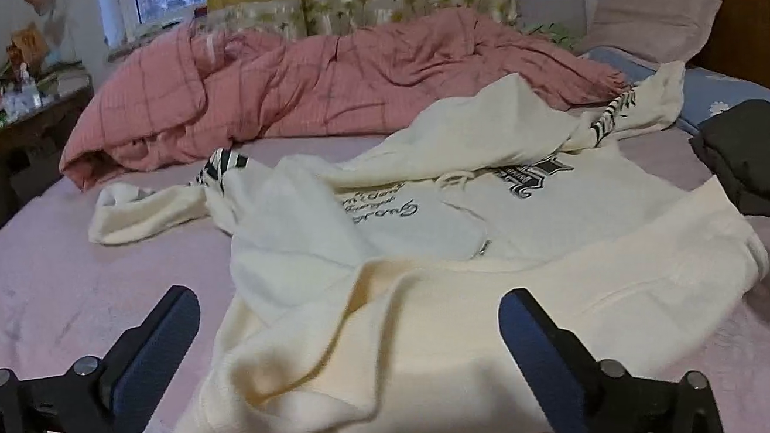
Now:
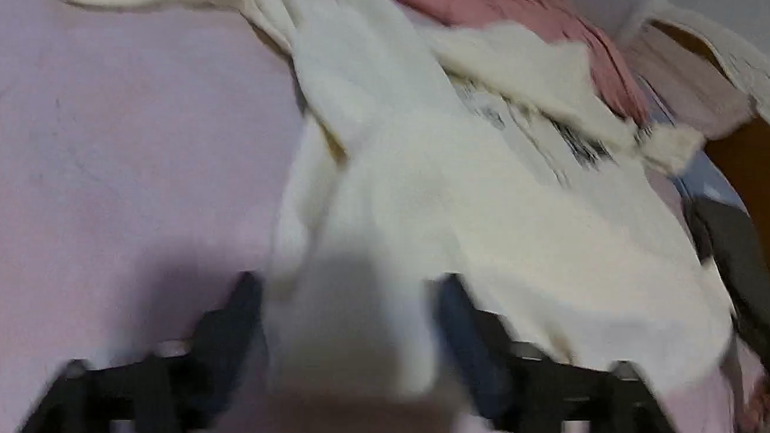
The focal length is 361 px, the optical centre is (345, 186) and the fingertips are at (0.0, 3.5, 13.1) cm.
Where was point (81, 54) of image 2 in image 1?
[118, 280]
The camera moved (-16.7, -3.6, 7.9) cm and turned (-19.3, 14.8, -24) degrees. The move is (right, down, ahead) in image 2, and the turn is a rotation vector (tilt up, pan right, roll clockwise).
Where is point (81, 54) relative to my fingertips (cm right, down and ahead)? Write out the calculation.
Same point in image 1: (118, 280)
Lens distortion: too large to triangulate
Depth by eye ≈ 20.3 cm
Right of the camera ≈ -19.9 cm
Down from the camera ≈ -9.9 cm
Offset = (right, down, depth) - fingertips = (-19.9, -9.9, 20.3) - (0.0, 3.5, 13.1) = (-19.9, -13.4, 7.2) cm
Between the fingers? no
